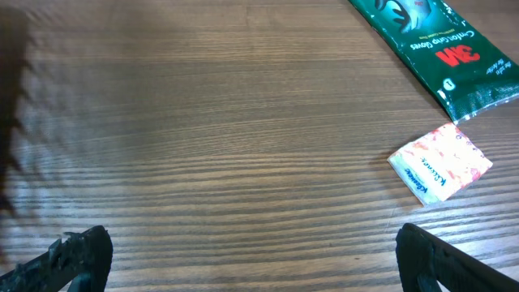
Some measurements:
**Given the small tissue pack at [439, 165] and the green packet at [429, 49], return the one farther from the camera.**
The green packet, I'd say.

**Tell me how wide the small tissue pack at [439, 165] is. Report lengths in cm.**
The small tissue pack at [439, 165]: about 5.4 cm.

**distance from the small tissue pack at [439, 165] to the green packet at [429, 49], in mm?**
About 184 mm.

